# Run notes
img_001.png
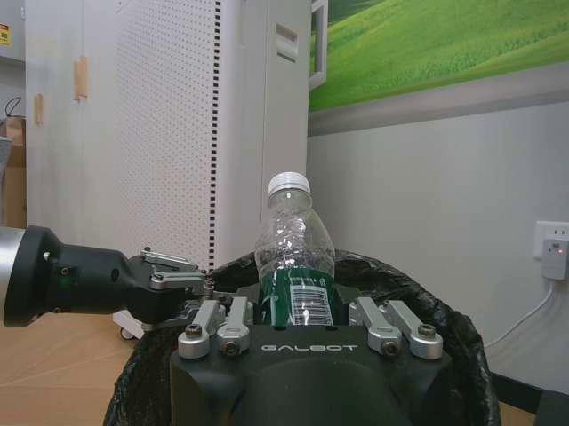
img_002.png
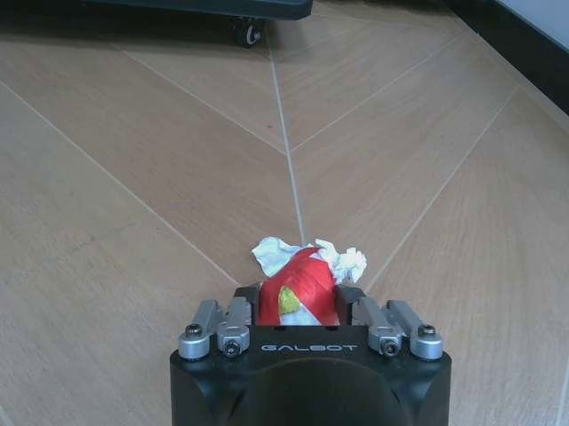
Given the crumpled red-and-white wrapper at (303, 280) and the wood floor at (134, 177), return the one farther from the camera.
the wood floor
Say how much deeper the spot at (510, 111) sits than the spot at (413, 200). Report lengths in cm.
17.1 cm
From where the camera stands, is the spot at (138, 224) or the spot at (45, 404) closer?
the spot at (45, 404)
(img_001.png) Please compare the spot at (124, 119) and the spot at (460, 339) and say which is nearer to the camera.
the spot at (460, 339)
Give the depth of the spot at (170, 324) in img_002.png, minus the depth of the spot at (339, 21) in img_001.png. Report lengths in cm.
-92.2 cm
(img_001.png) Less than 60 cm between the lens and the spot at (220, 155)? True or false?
false
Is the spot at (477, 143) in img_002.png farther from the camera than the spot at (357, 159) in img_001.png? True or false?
false
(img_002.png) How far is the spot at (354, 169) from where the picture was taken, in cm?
35.7 cm
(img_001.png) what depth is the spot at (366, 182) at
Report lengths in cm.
108.7 cm
